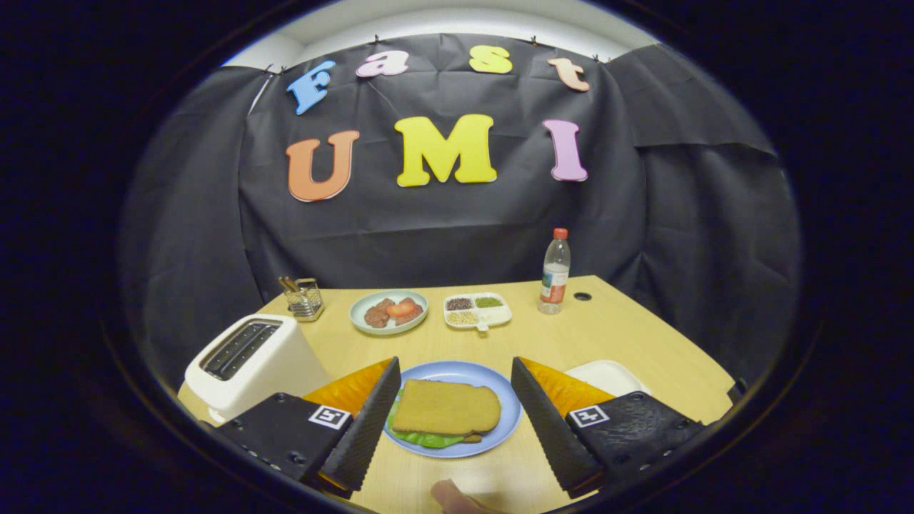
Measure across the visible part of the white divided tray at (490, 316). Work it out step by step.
Actual size ≈ 16.0 cm
Opposite edges: (443, 315), (509, 309)
Size in pixels = √((509 - 443)² + (315 - 309)²) = 66 px
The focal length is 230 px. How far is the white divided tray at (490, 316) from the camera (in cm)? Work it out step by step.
Depth = focal length · actual size / size in pixels = 230 · 16.0 / 66 = 55.8 cm
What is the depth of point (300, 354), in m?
0.22
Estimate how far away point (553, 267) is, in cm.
49.4
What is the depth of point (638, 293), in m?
0.85
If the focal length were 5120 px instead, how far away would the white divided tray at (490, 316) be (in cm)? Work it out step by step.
Depth = focal length · actual size / size in pixels = 5120 · 16.0 / 66 = 1241.2 cm
